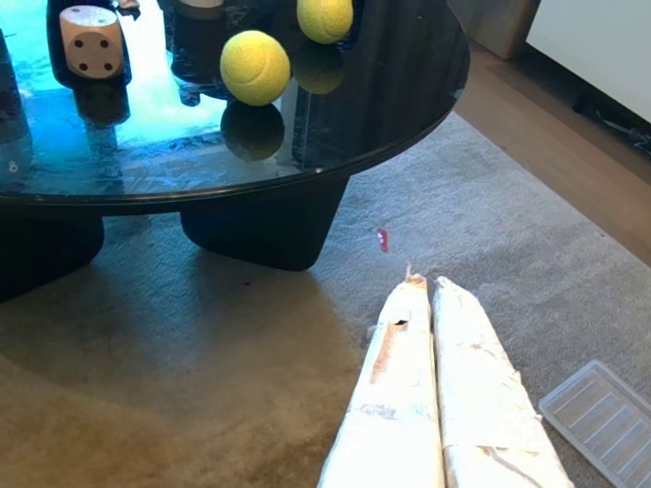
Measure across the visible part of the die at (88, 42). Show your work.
Real span ≈ 5.1 cm
Opposite edges: (63, 44), (122, 40)
Span in pixels = √((122 - 63)² + (44 - 40)²) = 59 px
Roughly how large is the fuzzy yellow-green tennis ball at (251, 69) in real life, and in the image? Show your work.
Real span ≈ 6.4 cm
Opposite edges: (226, 86), (283, 49)
Span in pixels = √((283 - 226)² + (86 - 49)²) = 68 px
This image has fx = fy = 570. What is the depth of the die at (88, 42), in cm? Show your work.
Distance from the camera = focal length · real span / span in pixels = 570 · 5.1 / 59 = 49.3 cm
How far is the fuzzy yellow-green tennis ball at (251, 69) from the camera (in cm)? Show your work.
Distance from the camera = focal length · real span / span in pixels = 570 · 6.4 / 68 = 53.6 cm
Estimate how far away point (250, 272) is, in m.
1.013
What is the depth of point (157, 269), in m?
0.976
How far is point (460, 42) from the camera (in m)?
0.781
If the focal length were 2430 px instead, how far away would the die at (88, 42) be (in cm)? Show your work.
Distance from the camera = focal length · real span / span in pixels = 2430 · 5.1 / 59 = 210.1 cm
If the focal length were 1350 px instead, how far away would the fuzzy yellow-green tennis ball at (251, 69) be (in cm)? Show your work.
Distance from the camera = focal length · real span / span in pixels = 1350 · 6.4 / 68 = 127.1 cm
